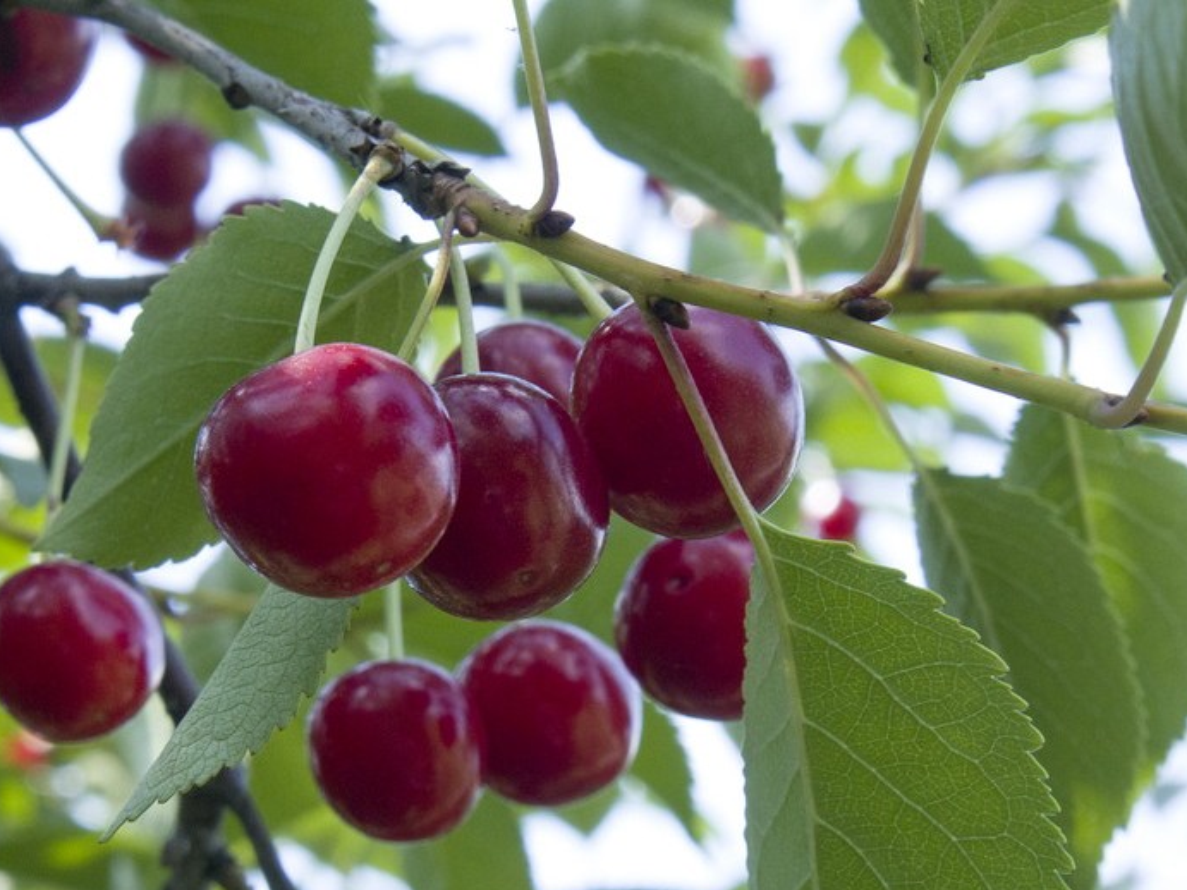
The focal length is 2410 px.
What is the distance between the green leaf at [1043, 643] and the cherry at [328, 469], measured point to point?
Around 100 millimeters.
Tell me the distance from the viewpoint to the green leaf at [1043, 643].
It's roughly 250 millimeters from the lens.
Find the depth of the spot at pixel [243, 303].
It's roughly 208 millimeters from the lens.
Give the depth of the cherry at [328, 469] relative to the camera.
I'd say 181 millimeters.
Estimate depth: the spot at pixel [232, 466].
It's 183 millimeters away.
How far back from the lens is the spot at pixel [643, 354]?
199 millimeters, roughly.
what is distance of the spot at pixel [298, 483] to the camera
Roughly 181 millimeters from the viewpoint.
